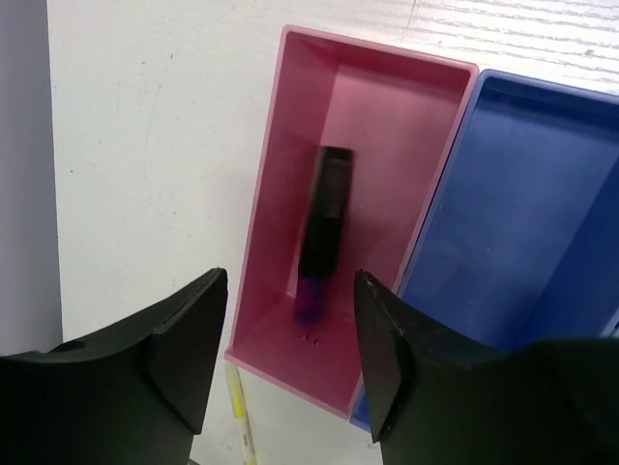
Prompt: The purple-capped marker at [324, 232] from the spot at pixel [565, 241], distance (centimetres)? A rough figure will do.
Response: 13 centimetres

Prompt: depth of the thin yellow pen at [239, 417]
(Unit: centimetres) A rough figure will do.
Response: 33 centimetres

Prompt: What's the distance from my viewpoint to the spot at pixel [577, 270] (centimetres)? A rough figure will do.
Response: 17 centimetres

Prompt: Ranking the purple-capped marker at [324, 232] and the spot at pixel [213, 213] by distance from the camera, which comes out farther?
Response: the spot at pixel [213, 213]

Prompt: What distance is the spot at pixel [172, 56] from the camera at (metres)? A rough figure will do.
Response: 0.25 metres

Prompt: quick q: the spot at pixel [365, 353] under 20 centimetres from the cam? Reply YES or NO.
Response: YES

